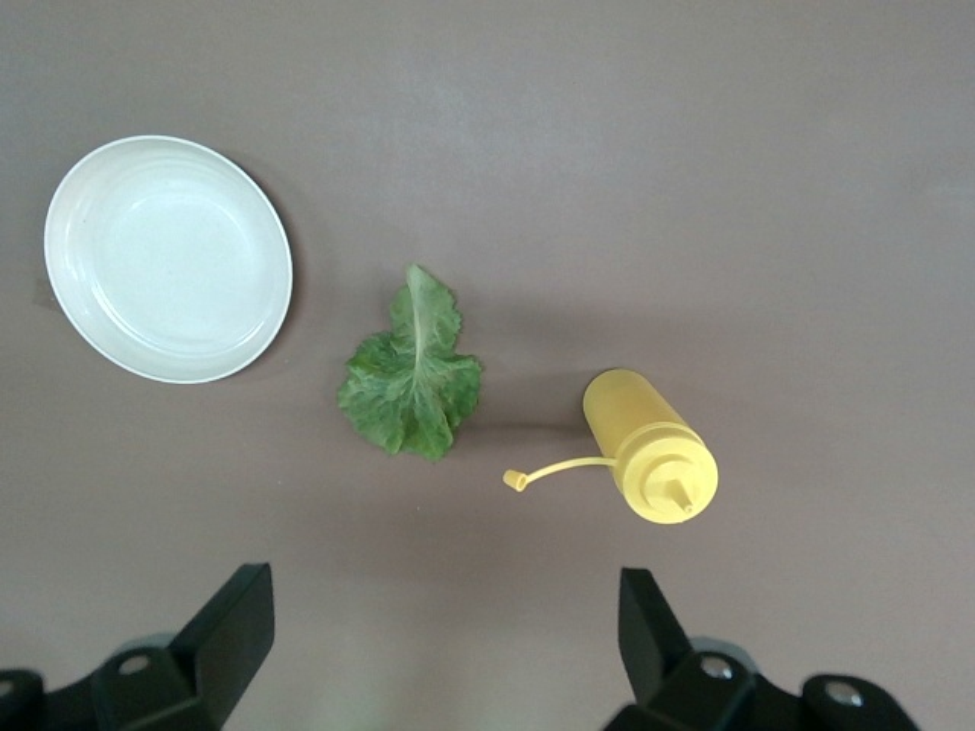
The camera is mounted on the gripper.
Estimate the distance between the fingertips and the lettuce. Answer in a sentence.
Measured at the fingertips, my distance to the lettuce is 0.35 m.

